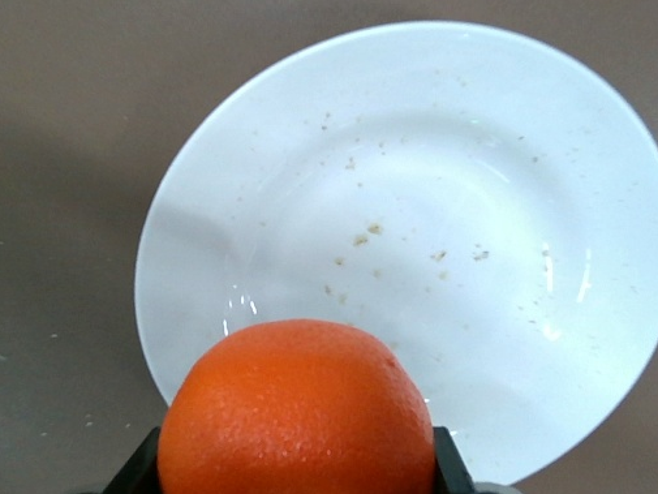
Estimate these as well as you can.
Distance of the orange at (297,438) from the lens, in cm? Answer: 11.7
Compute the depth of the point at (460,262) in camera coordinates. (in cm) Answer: 23.0
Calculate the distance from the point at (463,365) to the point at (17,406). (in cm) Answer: 22.5
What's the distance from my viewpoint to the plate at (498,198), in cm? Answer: 21.6
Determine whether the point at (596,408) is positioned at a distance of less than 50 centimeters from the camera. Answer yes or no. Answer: Yes
